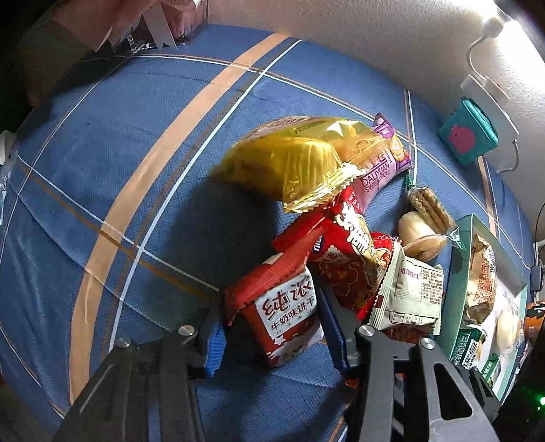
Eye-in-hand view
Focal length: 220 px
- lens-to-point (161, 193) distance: 14.9 centimeters
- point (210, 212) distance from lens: 15.0 centimeters
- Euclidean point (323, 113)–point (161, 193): 17.3 centimeters
